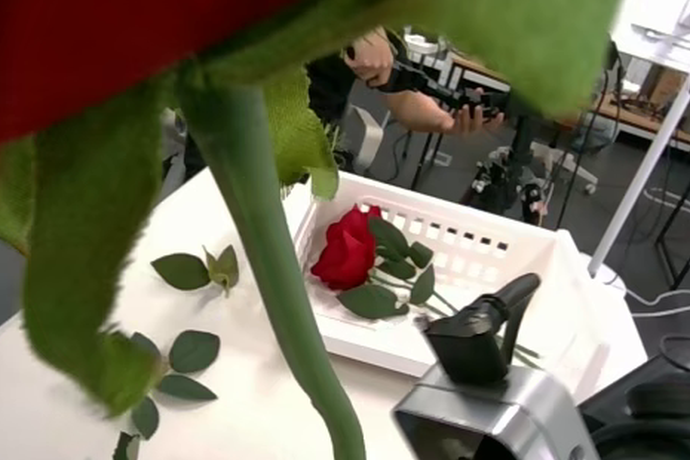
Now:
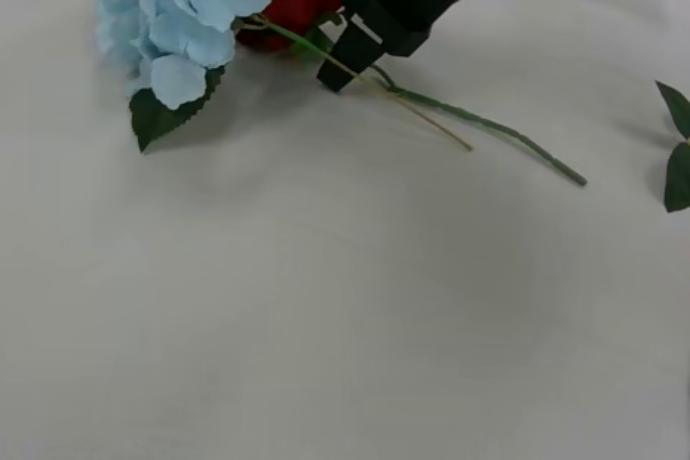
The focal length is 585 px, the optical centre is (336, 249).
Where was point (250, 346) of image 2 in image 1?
out of view
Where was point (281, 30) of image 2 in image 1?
out of view
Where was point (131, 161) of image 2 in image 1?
out of view
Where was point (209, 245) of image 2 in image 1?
out of view
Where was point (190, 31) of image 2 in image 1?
out of view
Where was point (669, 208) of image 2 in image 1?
out of view
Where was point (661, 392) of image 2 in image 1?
out of view
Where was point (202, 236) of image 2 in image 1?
out of view
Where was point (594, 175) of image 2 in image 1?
out of view
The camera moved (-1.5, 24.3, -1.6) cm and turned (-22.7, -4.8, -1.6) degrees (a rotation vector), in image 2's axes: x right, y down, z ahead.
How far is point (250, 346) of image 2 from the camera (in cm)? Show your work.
Same point in image 1: out of view, so can't triangulate
Depth by eye ~ 32.0 cm
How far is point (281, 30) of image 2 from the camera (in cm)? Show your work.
Same point in image 1: out of view, so can't triangulate
Depth by eye ~ 44.0 cm
